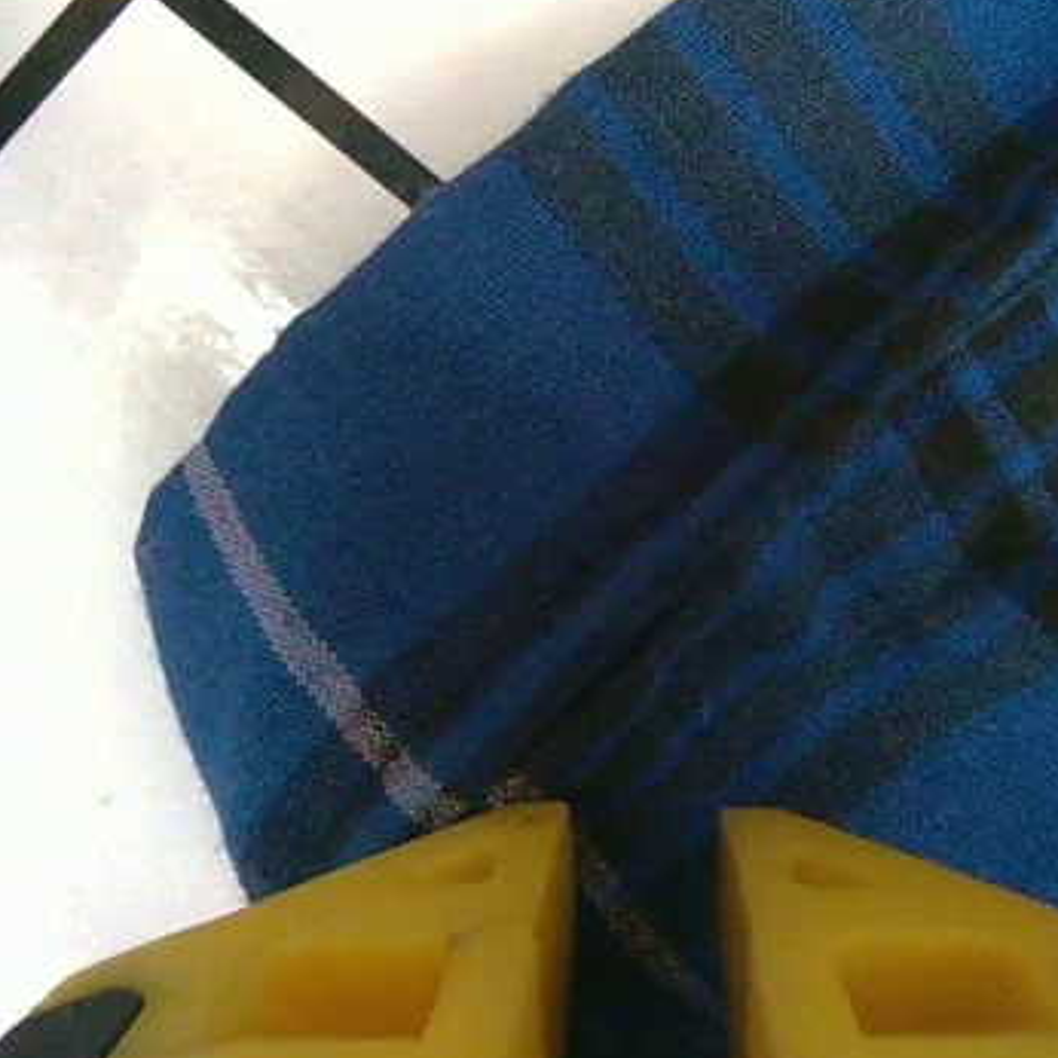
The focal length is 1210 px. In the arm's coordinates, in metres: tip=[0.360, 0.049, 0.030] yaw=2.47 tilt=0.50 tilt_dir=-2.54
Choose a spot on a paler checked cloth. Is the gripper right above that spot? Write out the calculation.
Paler checked cloth: at (992, 411)
Going straight down, the gripper lands at: (631, 843)
Offset right in the image ≈ 0.032 m
Offset up in the image ≈ 0.036 m
Image right, in the arm's axes = (cos(yaw), sin(yaw)) = (cos(2.47), sin(2.47)) = (-0.783, 0.622)
Image up, in the arm's axes = (-sin(yaw), cos(yaw)) = (-0.622, -0.783)
Move = offset right × image right + offset up × image up = 0.032 × (-0.783, 0.622) + 0.036 × (-0.622, -0.783) = (-0.047, -0.008) m
Target = tip + move = (0.360, 0.049) + (-0.047, -0.008) = (0.313, 0.041) m
Length of the move = √((-0.047)² + (-0.008)²) = 0.048 m
Lined up (within 0.02 m)? 0.048 ≥ 0.02, so no
